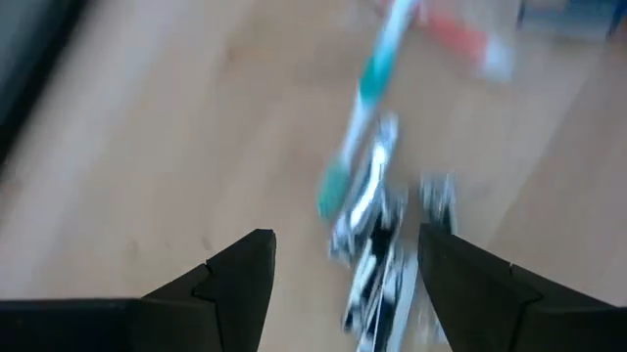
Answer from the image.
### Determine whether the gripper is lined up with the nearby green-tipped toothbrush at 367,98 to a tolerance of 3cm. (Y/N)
N.

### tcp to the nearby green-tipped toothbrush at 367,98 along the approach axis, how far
7.5cm from the fingertips.

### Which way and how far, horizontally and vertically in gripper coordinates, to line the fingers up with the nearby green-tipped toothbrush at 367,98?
You'd move 1.7cm right and 3.8cm up.

